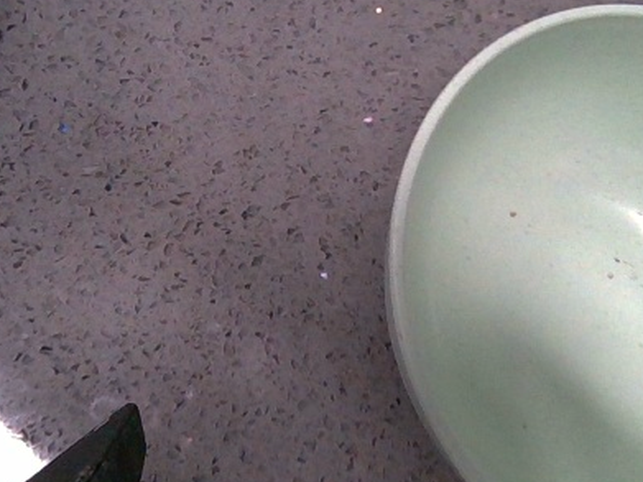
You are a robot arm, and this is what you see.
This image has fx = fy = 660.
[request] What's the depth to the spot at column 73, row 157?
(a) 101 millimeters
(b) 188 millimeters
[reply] b
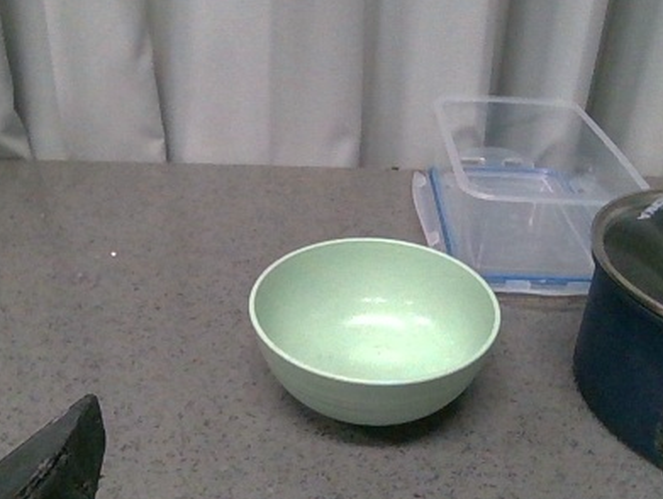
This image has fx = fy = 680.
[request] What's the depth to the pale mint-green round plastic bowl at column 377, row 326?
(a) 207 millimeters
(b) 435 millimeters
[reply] b
